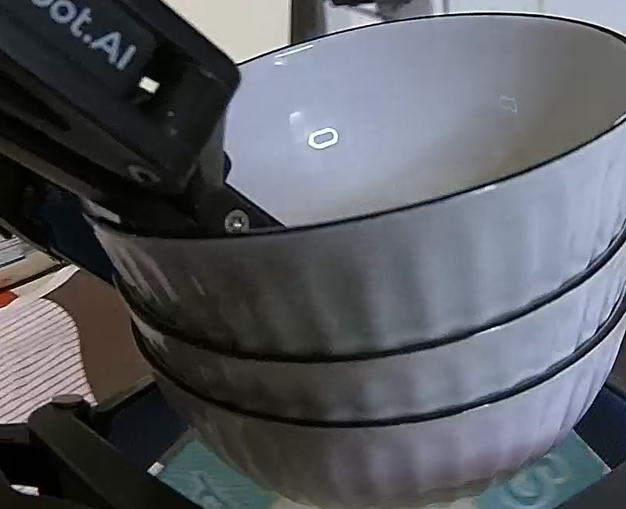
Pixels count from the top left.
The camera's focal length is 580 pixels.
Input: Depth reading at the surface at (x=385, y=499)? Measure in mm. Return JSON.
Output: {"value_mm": 94}
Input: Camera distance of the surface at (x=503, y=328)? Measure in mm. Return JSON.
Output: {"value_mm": 76}
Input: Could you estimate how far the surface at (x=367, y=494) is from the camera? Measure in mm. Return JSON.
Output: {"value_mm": 94}
